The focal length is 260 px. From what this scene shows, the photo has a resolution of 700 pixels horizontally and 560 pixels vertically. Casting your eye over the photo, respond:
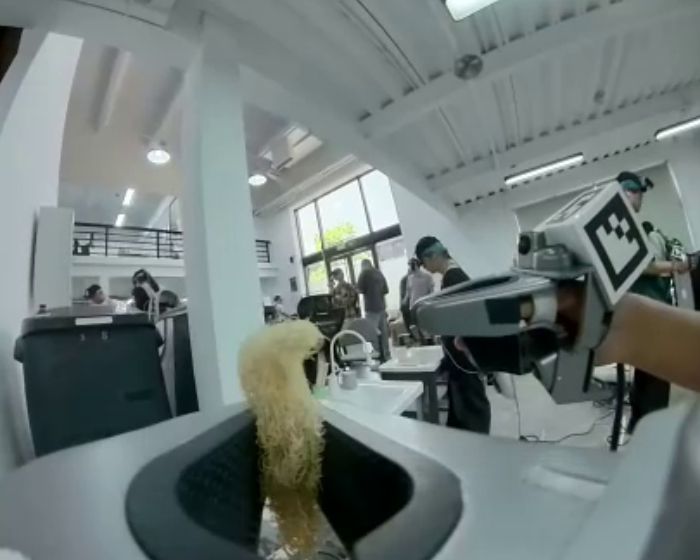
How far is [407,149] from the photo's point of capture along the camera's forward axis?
289.0 cm

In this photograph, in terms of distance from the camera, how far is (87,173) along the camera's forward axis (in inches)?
112.65

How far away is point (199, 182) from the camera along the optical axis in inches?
31.91

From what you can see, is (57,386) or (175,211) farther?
(175,211)

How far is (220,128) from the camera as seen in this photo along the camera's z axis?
2.932ft

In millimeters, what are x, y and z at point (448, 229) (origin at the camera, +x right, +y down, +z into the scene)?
(1987, -1004, 5195)

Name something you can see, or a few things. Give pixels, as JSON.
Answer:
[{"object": "scrubber", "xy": [286, 417]}]

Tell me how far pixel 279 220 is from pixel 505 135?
4895 millimetres

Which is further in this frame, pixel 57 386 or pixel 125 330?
pixel 125 330

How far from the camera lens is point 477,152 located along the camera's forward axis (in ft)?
10.61

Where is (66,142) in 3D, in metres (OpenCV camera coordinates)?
(-4.102, -2.138, 2.171)

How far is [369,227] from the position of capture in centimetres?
585.7

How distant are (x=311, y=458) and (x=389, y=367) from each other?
1.76 meters

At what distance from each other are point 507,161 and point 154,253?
6564mm

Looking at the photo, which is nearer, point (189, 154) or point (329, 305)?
point (189, 154)

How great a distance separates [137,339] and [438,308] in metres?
1.04

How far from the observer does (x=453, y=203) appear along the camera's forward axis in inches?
194.69

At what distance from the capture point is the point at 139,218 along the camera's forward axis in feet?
14.19
